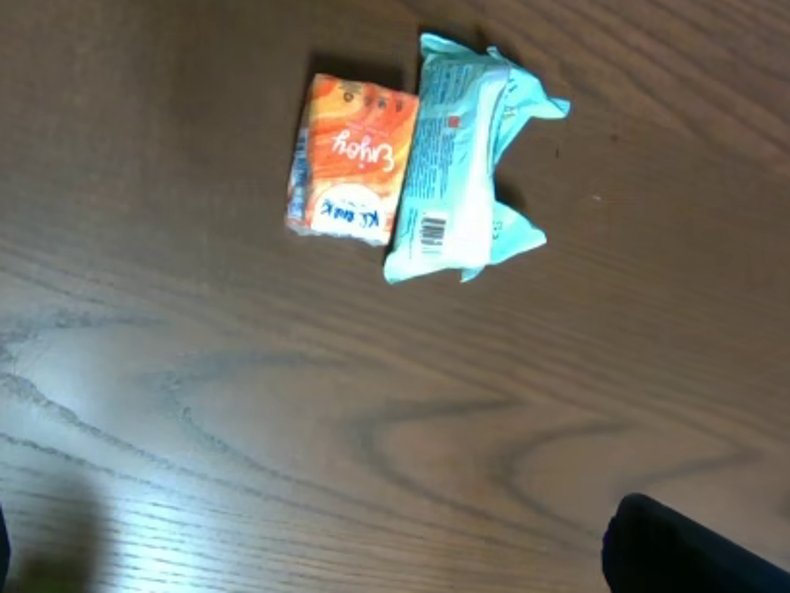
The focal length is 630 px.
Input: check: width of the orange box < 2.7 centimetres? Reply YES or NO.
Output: NO
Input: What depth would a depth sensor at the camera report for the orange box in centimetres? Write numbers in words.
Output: thirty centimetres
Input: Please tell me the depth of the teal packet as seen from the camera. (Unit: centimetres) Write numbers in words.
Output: thirty-one centimetres
